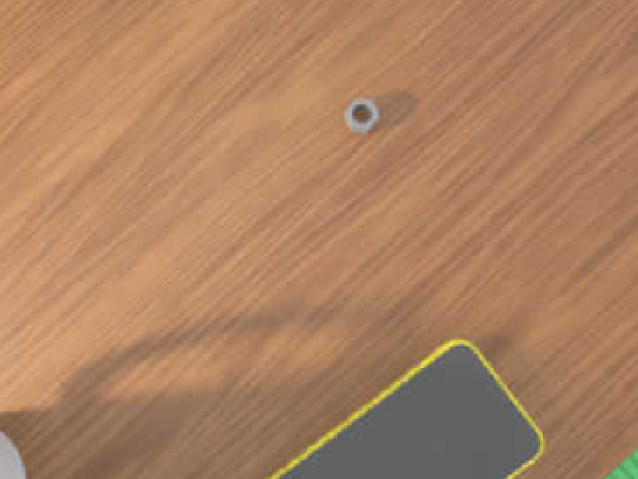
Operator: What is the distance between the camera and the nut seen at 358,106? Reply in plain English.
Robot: The depth is 0.312 metres.
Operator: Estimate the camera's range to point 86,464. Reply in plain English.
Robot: 0.295 metres or so.
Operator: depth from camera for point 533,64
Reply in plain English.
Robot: 0.319 metres.
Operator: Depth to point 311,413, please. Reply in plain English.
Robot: Estimated at 0.296 metres.
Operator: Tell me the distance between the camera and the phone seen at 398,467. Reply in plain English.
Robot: The camera is 0.284 metres from the phone seen at 398,467.
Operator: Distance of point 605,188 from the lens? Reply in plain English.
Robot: Close to 0.309 metres.
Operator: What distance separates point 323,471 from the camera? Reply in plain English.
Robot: That's 0.284 metres.
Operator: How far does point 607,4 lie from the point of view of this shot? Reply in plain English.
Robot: 0.323 metres from the camera.
